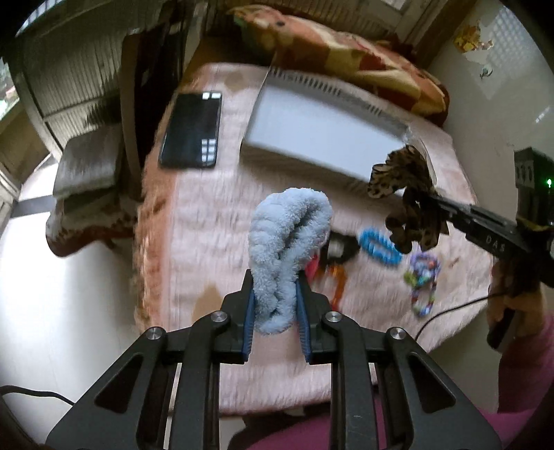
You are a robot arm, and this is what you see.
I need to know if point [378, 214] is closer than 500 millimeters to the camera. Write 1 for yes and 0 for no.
1
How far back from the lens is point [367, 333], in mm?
approximately 71 millimeters
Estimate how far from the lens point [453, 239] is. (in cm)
approximately 33.2 centimeters
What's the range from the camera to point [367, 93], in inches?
approximately 15.6 inches
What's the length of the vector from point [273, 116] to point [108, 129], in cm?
approximately 62.8 centimeters
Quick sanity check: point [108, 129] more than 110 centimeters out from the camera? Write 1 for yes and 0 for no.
0
